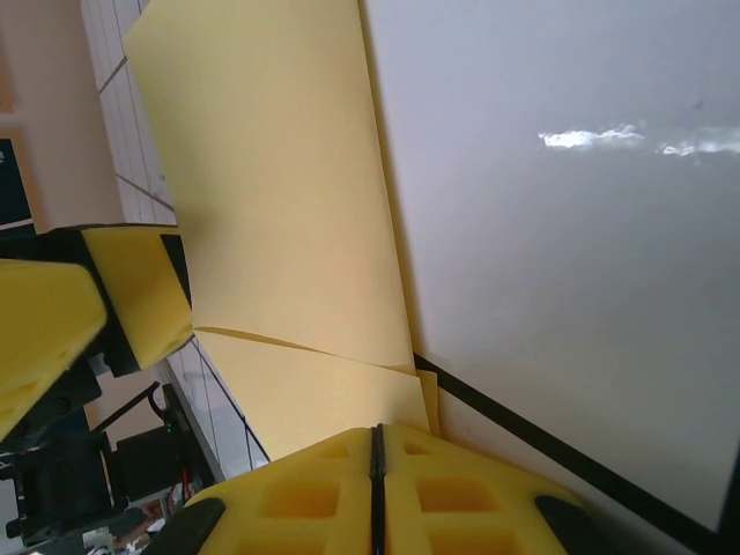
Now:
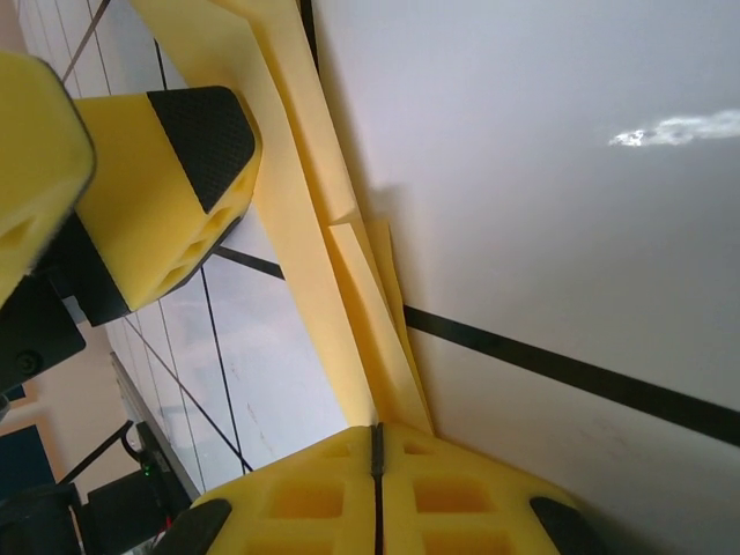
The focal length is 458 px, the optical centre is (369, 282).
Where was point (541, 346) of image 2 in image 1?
[434, 358]
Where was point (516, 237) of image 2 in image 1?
[421, 278]
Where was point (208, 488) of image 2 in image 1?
[220, 449]
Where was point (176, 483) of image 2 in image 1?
[194, 443]
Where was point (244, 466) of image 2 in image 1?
[248, 431]
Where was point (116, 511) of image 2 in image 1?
[140, 461]
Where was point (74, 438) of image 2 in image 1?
[108, 393]
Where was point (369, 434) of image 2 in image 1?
on the gripper
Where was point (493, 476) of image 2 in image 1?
on the gripper
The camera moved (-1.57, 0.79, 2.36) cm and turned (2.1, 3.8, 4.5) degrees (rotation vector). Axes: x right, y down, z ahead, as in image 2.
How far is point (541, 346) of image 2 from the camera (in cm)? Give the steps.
Match in image 1: (434, 358)
Lens distortion: small
With the camera's turn undone = (434, 358) rotated by (-2.1, -3.8, -4.5) degrees = (410, 371)
Disparity in x = 410 − 541 = -131 px
Pixels from centre = 410 − 369 = 41 px
Depth = (focal length × move right − pixels from centre × move ahead) / disparity = (458 × (-1.57) − 41 × 2.36) / (-131) = (-719.06 − 96.76) / (-131) = -815.82 / (-131) = 6.2 cm
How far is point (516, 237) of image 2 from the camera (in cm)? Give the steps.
Match in image 1: (421, 278)
Lens distortion: small
With the camera's turn undone = (421, 278) rotated by (-2.1, -3.8, -4.5) degrees = (391, 292)
Disparity in x = 391 − 516 = -125 px
Pixels from centre = 391 − 369 = 22 px
Depth = (focal length × move right − pixels from centre × move ahead) / disparity = (458 × (-1.57) − 22 × 2.36) / (-125) = (-719.06 − 51.92) / (-125) = -770.98 / (-125) = 6.2 cm
